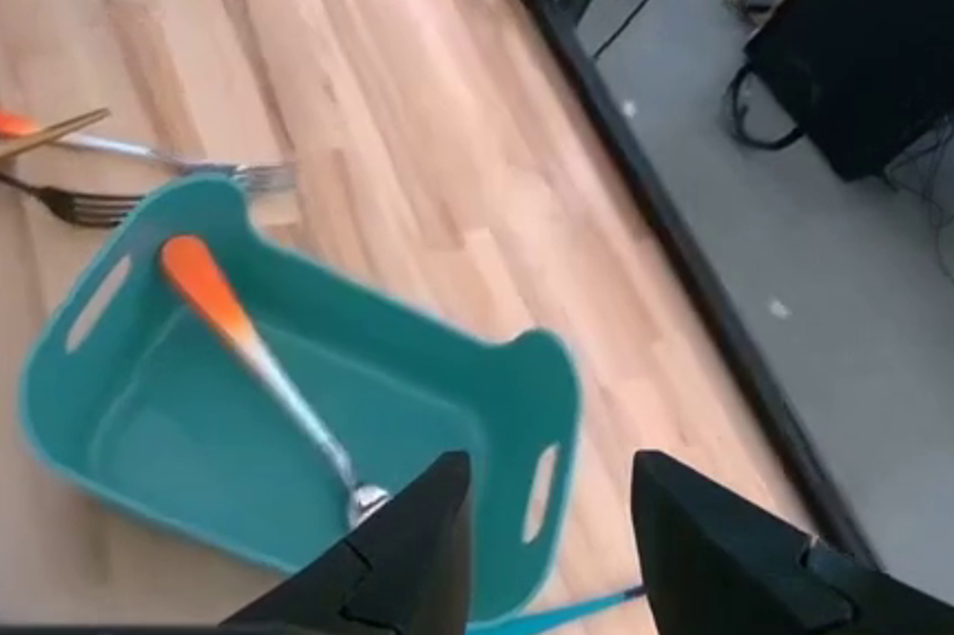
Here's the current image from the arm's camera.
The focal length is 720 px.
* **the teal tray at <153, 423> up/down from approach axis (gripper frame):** 8.5 centimetres down
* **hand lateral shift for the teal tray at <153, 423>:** 16.3 centimetres left
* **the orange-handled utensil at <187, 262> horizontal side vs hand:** left
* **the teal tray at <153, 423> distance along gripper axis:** 19.1 centimetres
